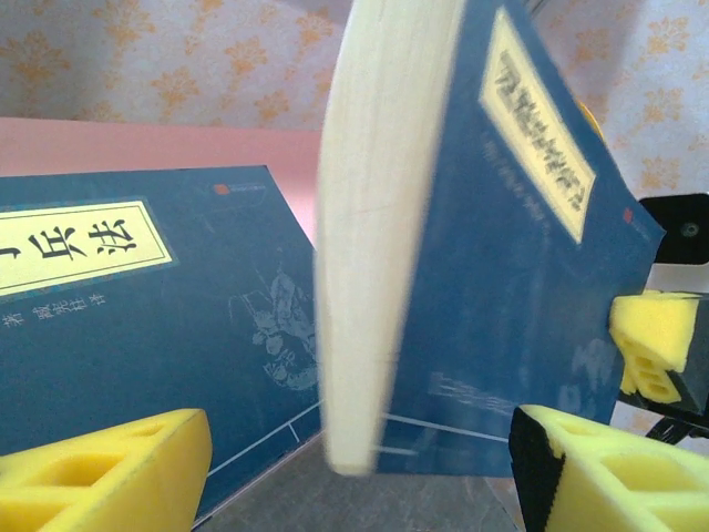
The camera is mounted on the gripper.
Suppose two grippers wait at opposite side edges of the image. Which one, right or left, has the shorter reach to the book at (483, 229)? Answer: right
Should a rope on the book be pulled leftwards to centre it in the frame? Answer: yes
